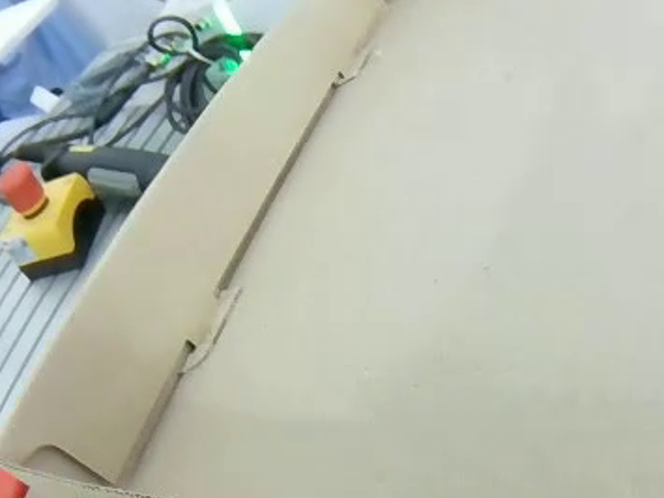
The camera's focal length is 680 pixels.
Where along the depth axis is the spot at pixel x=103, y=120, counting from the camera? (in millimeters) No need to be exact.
About 743mm

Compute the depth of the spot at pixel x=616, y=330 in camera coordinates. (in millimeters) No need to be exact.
About 132mm

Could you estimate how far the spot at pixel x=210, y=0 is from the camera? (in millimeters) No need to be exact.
About 730mm

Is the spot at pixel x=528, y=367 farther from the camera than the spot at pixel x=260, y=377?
No

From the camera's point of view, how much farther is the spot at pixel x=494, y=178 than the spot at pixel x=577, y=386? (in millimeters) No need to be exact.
About 71mm

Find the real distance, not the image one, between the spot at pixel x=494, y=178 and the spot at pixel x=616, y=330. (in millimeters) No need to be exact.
About 78mm

